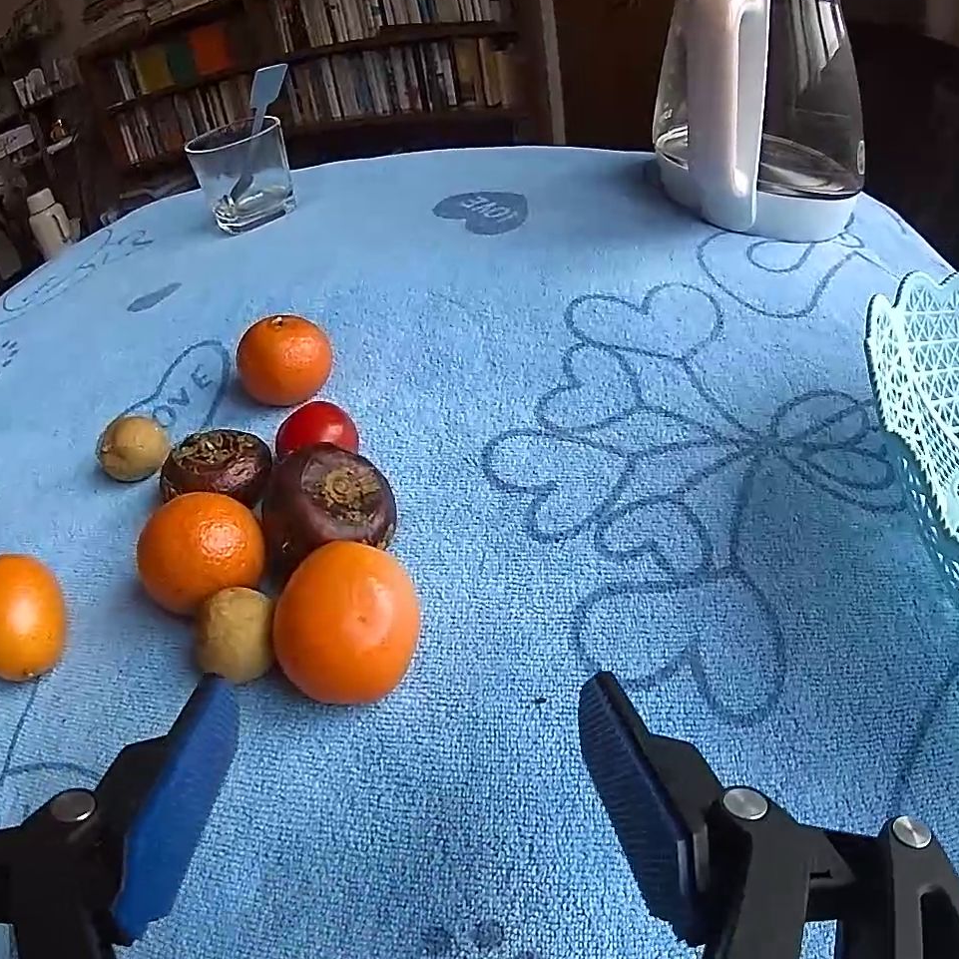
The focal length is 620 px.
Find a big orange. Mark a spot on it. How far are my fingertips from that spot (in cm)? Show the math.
Where the fingertips would meet: at (408, 695), depth ~ 12.9 cm
Big orange: at (345, 623), depth ~ 14.4 cm
Ahead = object depth - fingertip depth = 14.4 - 12.9 = 1.5 cm
Right of the fingertips ~ -1.5 cm
Down from the fingertips ~ -1.4 cm
Distance = sqrt(ahead**2 + right**2 + down**2) = sqrt(1.5**2 + (-1.5)**2 + (-1.4)**2) = 2.5 cm
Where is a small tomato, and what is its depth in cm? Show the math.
Location: (316, 428)
Edge pixels: (277, 432), (355, 424)
Span in pixels = sqrt((355 - 277)**2 + (432 - 424)**2) = 78 px
True span ~ 2.7 cm
Distance = focal length * true span / span in pixels = 620 * 2.7 / 78 = 21.5 cm
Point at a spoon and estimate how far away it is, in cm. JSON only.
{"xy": [242, 174], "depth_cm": 37.8}
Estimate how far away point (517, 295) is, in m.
0.273
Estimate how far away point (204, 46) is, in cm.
150.4
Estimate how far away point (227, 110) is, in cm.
168.8
